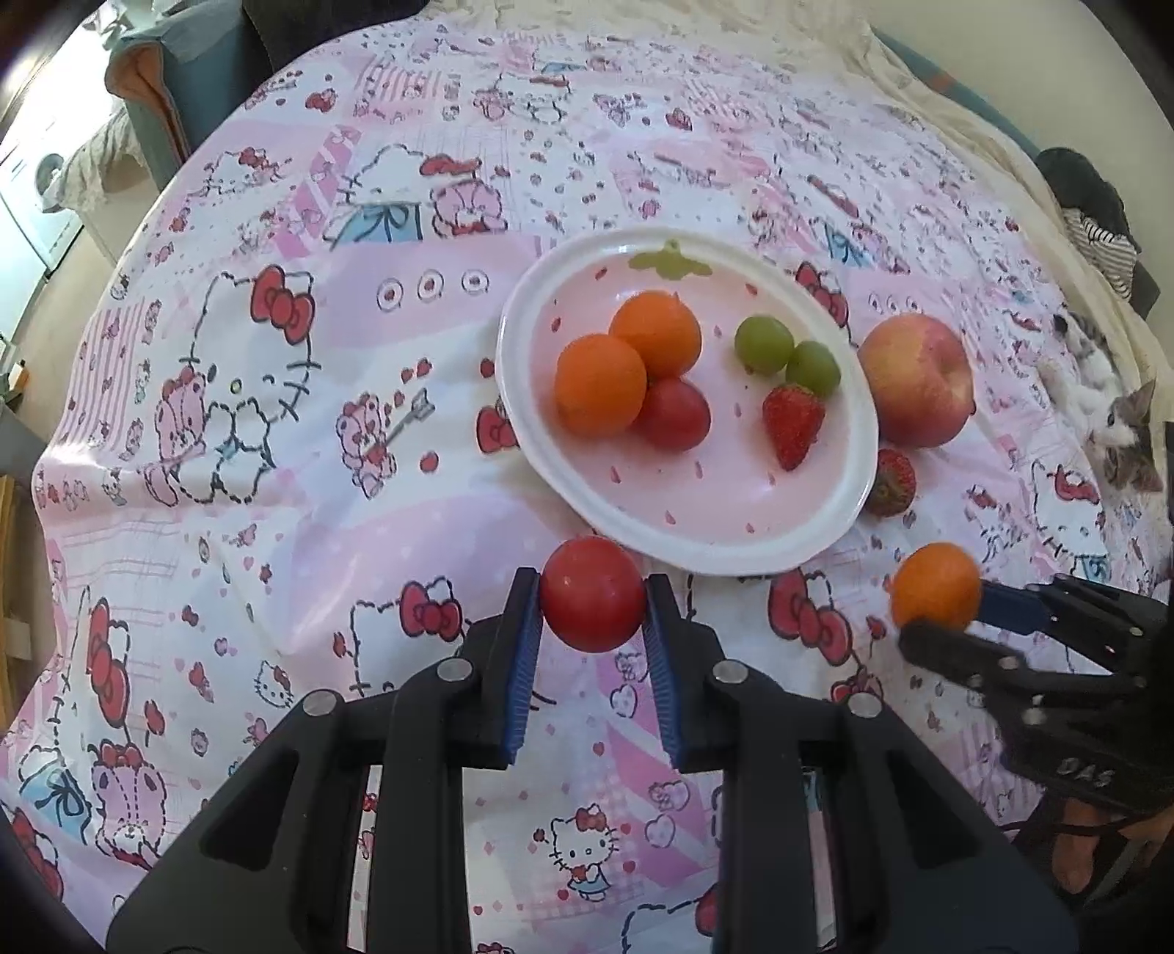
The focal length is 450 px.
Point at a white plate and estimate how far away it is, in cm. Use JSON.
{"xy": [828, 536], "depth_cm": 17.7}
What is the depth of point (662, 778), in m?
0.133
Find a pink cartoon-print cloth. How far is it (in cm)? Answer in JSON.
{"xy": [295, 441], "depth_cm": 17.1}
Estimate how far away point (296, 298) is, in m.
0.179
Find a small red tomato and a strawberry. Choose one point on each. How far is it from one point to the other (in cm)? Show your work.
Small red tomato: at (673, 412), depth ≈ 18.9 cm
Strawberry: at (793, 425), depth ≈ 20.3 cm
Gap across the image ≈ 6.3 cm
Depth gap = 20.3 - 18.9 = 1.4 cm
Straight-line distance = √(gap across the image² + depth gap²) = √(6.3² + 1.4²) = 6.5 cm
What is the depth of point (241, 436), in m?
0.163
